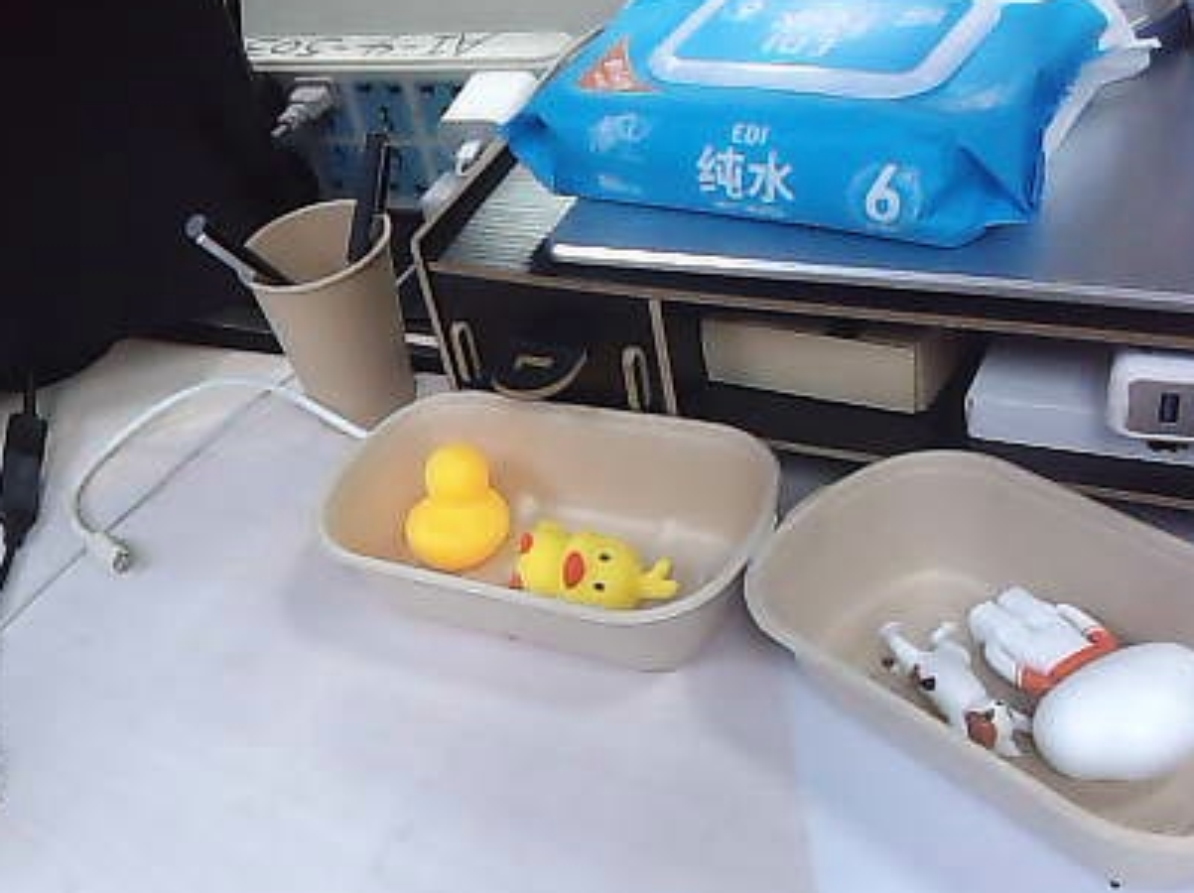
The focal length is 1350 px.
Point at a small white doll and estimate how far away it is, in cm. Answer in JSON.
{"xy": [987, 718], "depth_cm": 44.9}
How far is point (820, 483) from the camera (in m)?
0.564
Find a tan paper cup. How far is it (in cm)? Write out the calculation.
Pixel: (337, 317)
Opposite edges: (312, 207), (345, 416)
Apparent size = sqrt((345 - 312)^2 + (416 - 207)^2) = 212 px
True size ≈ 10.1 cm
Distance = focal length * true size / apparent size = 1350 * 10.1 / 212 = 64.3 cm
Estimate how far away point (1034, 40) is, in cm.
45.7
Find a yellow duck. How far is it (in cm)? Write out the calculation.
Pixel: (457, 525)
Opposite edges: (426, 497), (507, 527)
Apparent size = sqrt((507 - 426)^2 + (527 - 497)^2) = 86 px
True size ≈ 3.7 cm
Distance = focal length * true size / apparent size = 1350 * 3.7 / 86 = 58.1 cm
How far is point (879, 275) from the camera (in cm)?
46.9
